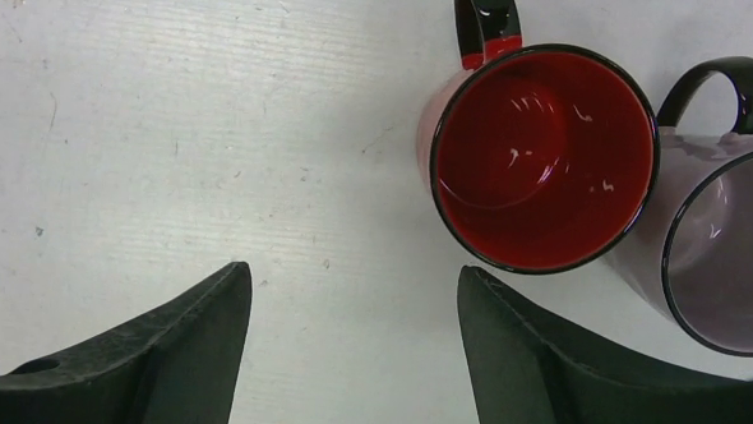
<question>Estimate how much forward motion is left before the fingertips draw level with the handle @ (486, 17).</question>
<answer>Roughly 9.1 centimetres.</answer>
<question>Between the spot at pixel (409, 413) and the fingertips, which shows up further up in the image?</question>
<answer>In the image, the fingertips appear further up.</answer>
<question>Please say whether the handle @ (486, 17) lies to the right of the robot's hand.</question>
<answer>Yes.</answer>
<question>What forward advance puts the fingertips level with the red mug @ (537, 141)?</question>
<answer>Roughly 11.6 centimetres ahead of the tips.</answer>
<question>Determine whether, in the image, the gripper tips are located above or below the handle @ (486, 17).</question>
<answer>The gripper tips appear below the handle @ (486, 17) in the image.</answer>
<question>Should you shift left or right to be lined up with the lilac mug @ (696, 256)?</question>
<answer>Right!</answer>
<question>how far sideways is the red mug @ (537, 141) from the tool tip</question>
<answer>Something like 9.5 centimetres right.</answer>
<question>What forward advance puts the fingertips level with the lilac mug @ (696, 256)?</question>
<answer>Still 7.8 centimetres.</answer>
